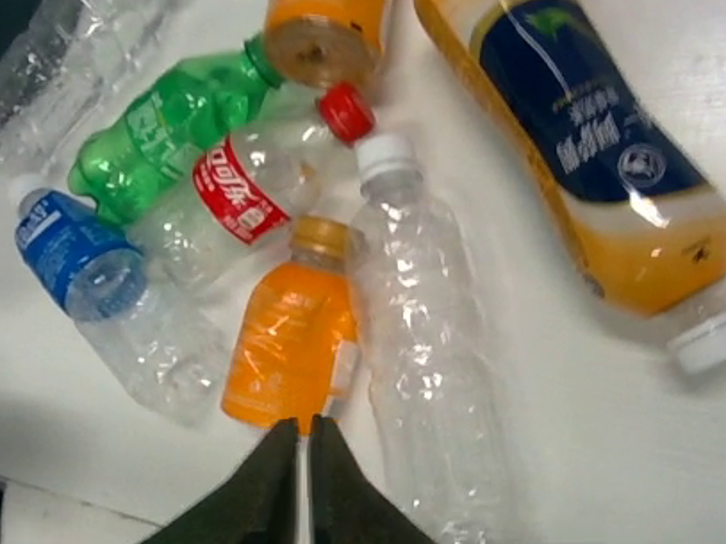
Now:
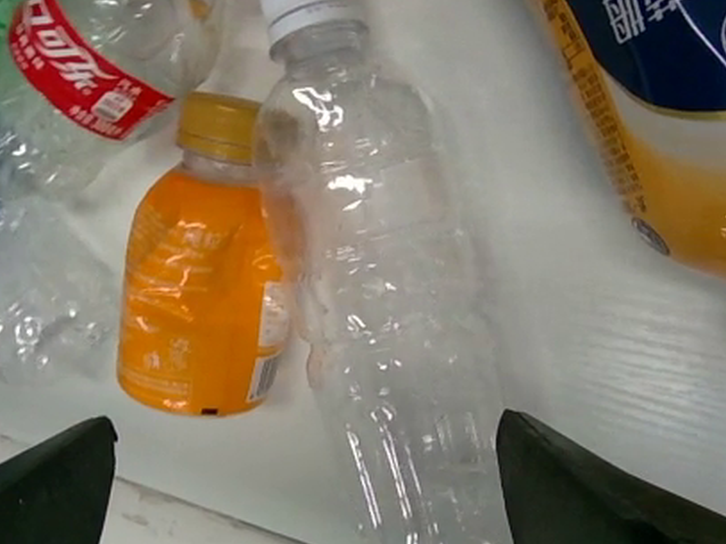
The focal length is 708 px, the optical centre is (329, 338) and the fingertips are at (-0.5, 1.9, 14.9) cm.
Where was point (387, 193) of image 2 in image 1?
[433, 271]
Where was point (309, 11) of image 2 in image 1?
[389, 163]
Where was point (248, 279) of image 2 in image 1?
[328, 337]
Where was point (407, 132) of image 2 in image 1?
[447, 235]
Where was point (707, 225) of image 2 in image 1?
[624, 273]
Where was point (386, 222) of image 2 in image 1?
[431, 289]
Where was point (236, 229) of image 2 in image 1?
[326, 299]
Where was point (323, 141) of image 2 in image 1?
[393, 238]
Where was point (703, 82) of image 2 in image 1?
[613, 191]
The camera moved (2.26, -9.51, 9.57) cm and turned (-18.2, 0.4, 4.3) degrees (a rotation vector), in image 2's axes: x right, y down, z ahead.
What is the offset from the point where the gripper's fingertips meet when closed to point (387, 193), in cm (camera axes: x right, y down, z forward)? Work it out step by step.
Same point in image 1: (433, 271)
Lens distortion: small
Without the rotation = (433, 271) rotated by (18.2, -0.4, -4.3) degrees = (422, 21)
Shift in y = 21 - 193 = -172 px
Pixels from centre = 21 - 338 = -317 px
Depth = (focal length · move down - pixels from centre · move ahead) / shift = (708 · (-9.51) - (-317) · 9.57) / (-172) = (-6733.08 - (-3033.69)) / (-172) = -3699.39 / (-172) = 21.5 cm
Right of the camera = (x - centre x) · depth / focal length = (387 - 329) · 21.5 / 708 = 1.8 cm
Down from the camera = (y - centre y) · depth / focal length = (193 - 338) · 21.5 / 708 = -4.4 cm
From the fingertips = (right, down, depth) - fingertips = (1.8, -4.4, 21.5) - (-0.5, 1.9, 14.9) = (2.3, -6.3, 6.6) cm
Between the fingers? no
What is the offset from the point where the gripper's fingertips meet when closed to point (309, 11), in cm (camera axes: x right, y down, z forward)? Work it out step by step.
Same point in image 1: (389, 163)
Lens distortion: small
Without the rotation = (389, 163) rotated by (18.2, -0.4, -4.3) degrees = (368, -110)
Shift in y = -110 - 11 = -121 px
Pixels from centre = -110 - 338 = -448 px
Depth = (focal length · move down - pixels from centre · move ahead) / shift = (708 · (-9.51) - (-448) · 9.57) / (-121) = (-6733.08 - (-4287.36)) / (-121) = -2445.72 / (-121) = 20.2 cm
Right of the camera = (x - centre x) · depth / focal length = (309 - 329) · 20.2 / 708 = -0.6 cm
Down from the camera = (y - centre y) · depth / focal length = (11 - 338) · 20.2 / 708 = -9.3 cm
From the fingertips = (right, down, depth) - fingertips = (-0.6, -9.3, 20.2) - (-0.5, 1.9, 14.9) = (-0.1, -11.2, 5.3) cm
Between the fingers? no
